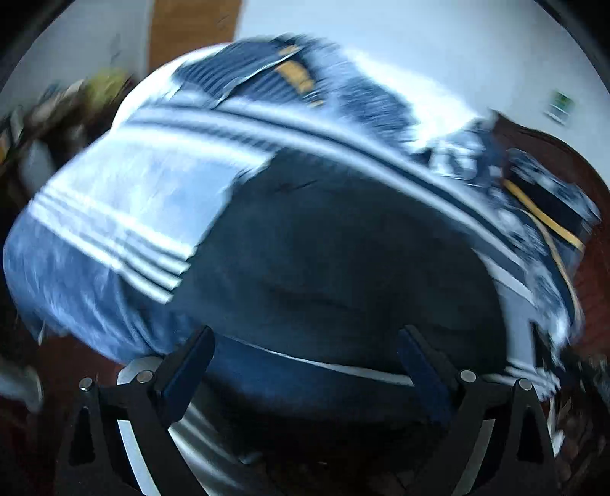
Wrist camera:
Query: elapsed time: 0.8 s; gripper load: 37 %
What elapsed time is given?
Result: 0.8 s
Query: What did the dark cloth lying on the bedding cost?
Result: The photo can't show what the dark cloth cost, so I can't tell.
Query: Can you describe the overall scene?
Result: A wide-angle, slightly blurry view shows a bedroom with bedding spread over a bed and a large dark cloth lying on top. Patterned pillows lie towards the far side and the right, near pale walls. Parts of a black gripper show at the bottom.
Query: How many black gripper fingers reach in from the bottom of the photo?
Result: Two black gripper fingers reach in from the bottom.
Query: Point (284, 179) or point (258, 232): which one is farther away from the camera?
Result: point (284, 179)
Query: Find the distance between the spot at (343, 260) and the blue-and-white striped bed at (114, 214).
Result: 381 millimetres
